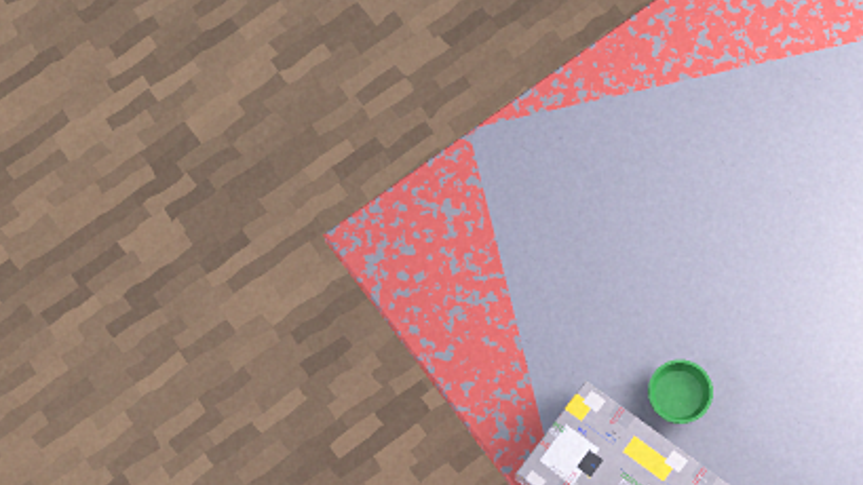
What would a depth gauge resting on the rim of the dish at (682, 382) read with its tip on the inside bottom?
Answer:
12 millimetres
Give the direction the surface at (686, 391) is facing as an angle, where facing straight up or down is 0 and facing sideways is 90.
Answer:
0°
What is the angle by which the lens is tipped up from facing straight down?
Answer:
17°
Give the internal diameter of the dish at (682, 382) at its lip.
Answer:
47 millimetres
